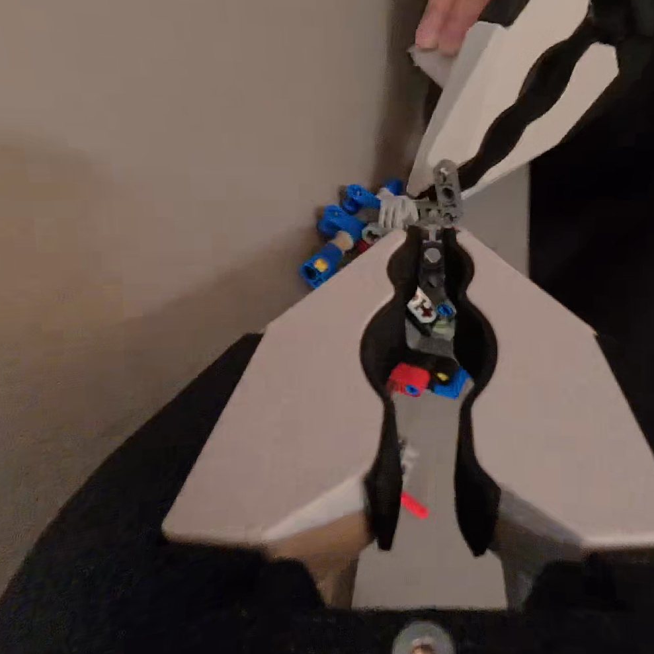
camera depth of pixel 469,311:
0.10 m.
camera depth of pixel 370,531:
0.07 m.
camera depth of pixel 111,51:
0.15 m.
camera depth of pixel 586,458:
0.07 m.
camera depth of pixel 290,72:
0.19 m.
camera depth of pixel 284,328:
0.10 m.
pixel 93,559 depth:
0.07 m.
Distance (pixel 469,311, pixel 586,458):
0.04 m.
